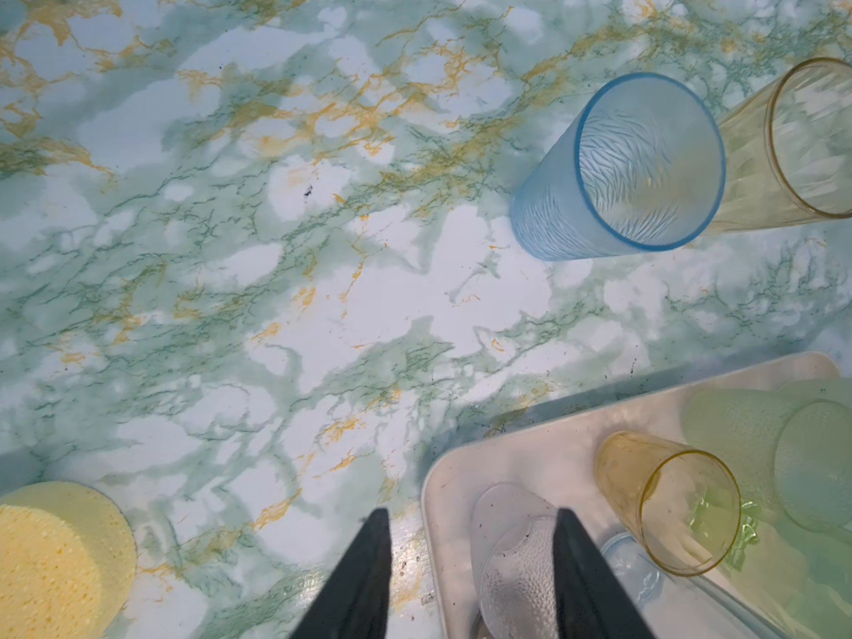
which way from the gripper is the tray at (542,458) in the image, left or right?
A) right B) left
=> A)
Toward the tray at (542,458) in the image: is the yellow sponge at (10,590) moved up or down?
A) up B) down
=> A)
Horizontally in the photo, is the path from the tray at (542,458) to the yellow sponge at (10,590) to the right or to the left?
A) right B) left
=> B)
